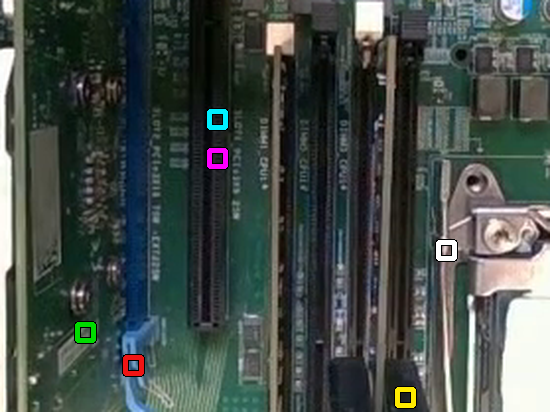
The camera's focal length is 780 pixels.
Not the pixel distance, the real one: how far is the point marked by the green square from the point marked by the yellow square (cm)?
6.8 centimetres.

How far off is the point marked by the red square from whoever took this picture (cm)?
19.4 centimetres.

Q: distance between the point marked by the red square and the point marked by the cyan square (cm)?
6.4 centimetres.

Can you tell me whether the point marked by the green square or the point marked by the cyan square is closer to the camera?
The point marked by the green square.

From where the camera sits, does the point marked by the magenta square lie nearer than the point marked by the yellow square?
No.

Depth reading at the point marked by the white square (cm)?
19.6 centimetres.

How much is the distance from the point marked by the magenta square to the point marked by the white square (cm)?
6.2 centimetres.

